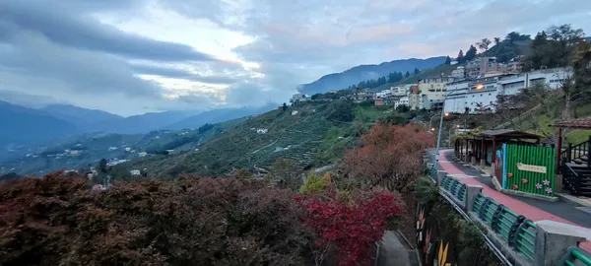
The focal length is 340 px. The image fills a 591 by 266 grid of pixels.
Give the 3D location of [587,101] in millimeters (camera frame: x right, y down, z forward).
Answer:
(31162, -3311, 36562)

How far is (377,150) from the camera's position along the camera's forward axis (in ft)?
86.8

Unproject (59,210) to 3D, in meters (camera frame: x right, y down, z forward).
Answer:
(-5.96, 1.95, 8.66)

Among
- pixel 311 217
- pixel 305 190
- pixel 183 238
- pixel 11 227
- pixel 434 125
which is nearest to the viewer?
pixel 11 227

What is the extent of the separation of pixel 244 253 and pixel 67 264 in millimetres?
4758

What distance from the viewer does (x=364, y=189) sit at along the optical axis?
16.4 meters

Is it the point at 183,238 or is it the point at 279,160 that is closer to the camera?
the point at 183,238

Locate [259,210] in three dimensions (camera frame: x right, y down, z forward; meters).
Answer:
(-1.26, 2.70, 11.98)

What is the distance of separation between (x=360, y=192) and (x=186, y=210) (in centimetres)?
674

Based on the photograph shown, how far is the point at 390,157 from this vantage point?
81.7ft

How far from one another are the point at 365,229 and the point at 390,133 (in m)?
21.7

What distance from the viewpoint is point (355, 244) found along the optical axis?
11.5 metres

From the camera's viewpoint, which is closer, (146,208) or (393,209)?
(146,208)

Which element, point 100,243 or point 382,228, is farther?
point 382,228

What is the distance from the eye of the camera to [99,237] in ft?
25.1

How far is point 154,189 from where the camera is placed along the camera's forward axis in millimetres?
11391

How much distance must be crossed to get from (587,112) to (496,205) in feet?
120

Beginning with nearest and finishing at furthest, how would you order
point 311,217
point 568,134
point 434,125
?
point 311,217, point 568,134, point 434,125

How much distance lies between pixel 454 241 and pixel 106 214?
9.27 metres

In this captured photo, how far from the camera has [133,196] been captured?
33.3ft

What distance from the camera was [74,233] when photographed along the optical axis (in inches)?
317

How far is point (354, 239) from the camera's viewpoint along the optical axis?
11633mm

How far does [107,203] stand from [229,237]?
3.66 metres
